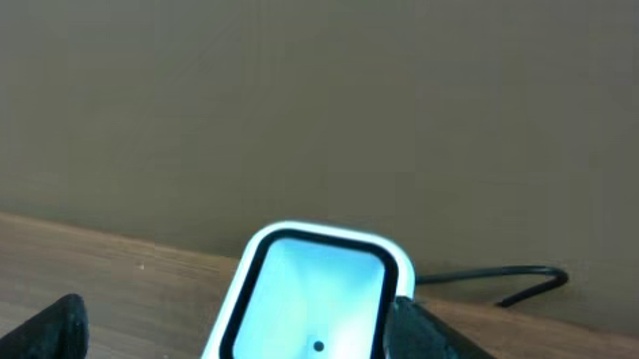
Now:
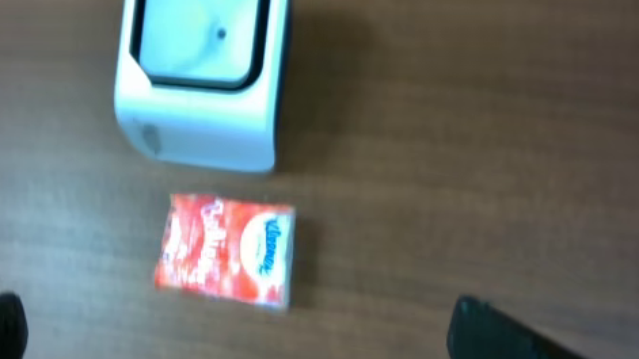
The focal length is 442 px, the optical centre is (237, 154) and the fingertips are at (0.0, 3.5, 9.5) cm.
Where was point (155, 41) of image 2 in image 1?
[250, 336]
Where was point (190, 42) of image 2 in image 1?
[285, 346]
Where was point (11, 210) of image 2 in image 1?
out of view
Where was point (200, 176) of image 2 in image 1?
out of view
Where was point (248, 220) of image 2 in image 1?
out of view
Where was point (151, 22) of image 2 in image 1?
[252, 315]
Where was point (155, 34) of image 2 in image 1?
[252, 328]
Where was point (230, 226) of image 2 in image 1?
out of view
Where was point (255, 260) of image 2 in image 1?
out of view
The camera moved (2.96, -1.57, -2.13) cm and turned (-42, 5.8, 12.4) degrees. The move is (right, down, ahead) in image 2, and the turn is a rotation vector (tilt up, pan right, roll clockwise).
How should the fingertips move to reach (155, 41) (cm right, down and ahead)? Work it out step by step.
In image 1: (250, 336)
Lens distortion: small
Corrected for the turn = (250, 336) rotated by (42, -5.8, -12.4) degrees = (206, -3)
Parallax in x = 206 − 155 = 51 px
Pixels from centre = 206 − 237 = -31 px
Depth = (focal length × move right − pixels from centre × move ahead) ÷ parallax = (442 × 2.96 − (-31) × (-2.13)) ÷ 51 = (1308.32 − 66.03) ÷ 51 = 1242.29 ÷ 51 = 24.4 cm
Right of the camera = (x − centre x) × depth ÷ focal length = (155 − 237) × 24.4 ÷ 442 = -4.5 cm
Down from the camera = (y − centre y) × depth ÷ focal length = (41 − 154) × 24.4 ÷ 442 = -6.2 cm
Offset = (right, down, depth) − fingertips = (-4.5, -6.2, 24.4) − (0.0, 3.5, 9.5) = (-4.5, -9.7, 14.9) cm
Between the fingers? no
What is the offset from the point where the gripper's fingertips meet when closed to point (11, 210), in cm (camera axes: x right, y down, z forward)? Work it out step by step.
In image 1: out of view, so can't triangulate
Estimated depth ≈ 29.4 cm
Right of the camera = (x − centre x) × depth ÷ focal length = (11 − 237) × 29.4 ÷ 442 = -15.0 cm
Down from the camera = (y − centre y) × depth ÷ focal length = (210 − 154) × 29.4 ÷ 442 = 3.7 cm
Offset = (right, down, depth) − fingertips = (-15.0, 3.7, 29.4) − (0.0, 3.5, 9.5) = (-15.0, 0.2, 19.9) cm
Between the fingers? no
